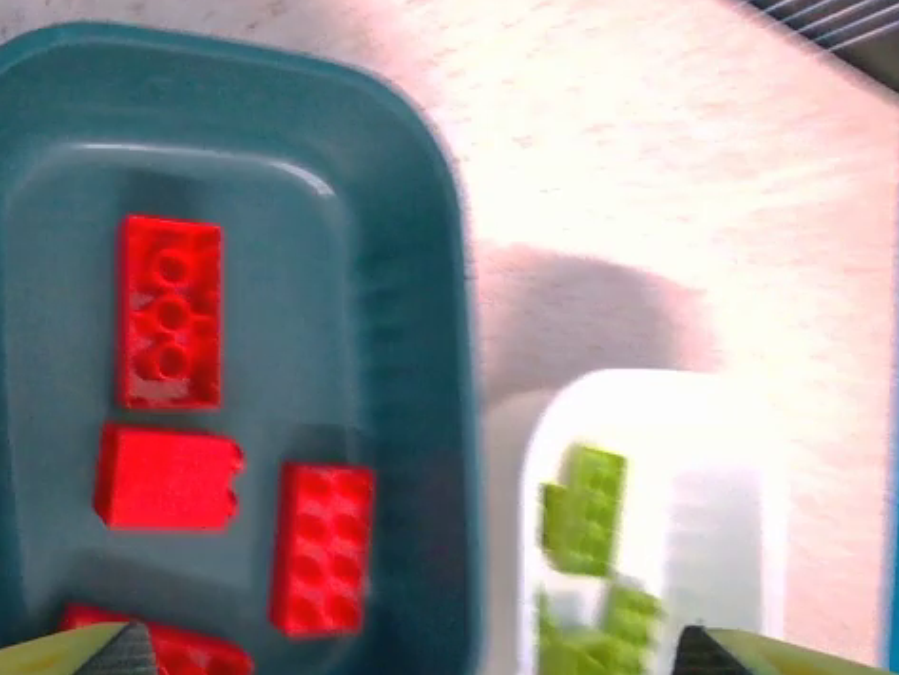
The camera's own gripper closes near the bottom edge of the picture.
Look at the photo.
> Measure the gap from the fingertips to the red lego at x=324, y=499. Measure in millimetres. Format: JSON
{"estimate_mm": 194}
